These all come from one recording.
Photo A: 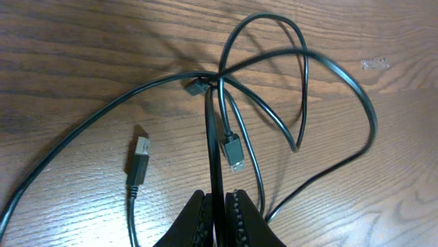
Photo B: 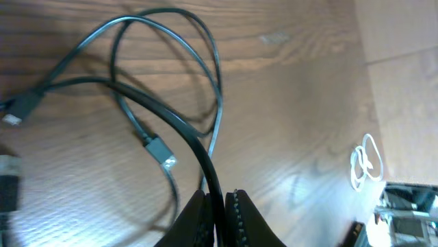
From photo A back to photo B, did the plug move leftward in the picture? yes
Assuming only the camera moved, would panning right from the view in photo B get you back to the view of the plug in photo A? no
